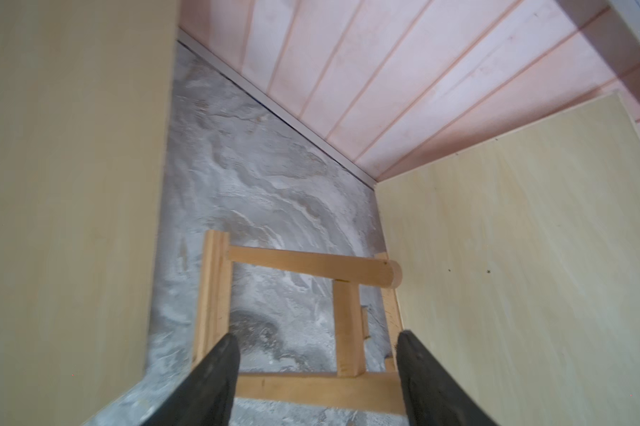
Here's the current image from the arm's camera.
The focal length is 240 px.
Input: Tell me the along-axis distance from the gripper's tips to the separate wooden strip at [366, 271]. Report lengths in cm.
Output: 7.8
Input: The separate wooden strip at [366, 271] — left of the gripper or not? Reply YES or NO.
Output: NO
Input: Is the target, the plywood board at [529, 228], left or right of where the fingers are?
Output: right
Input: Tell me the along-axis distance from the gripper's tips to the plywood board at [529, 228]. Report lengths in cm.
Output: 19.6
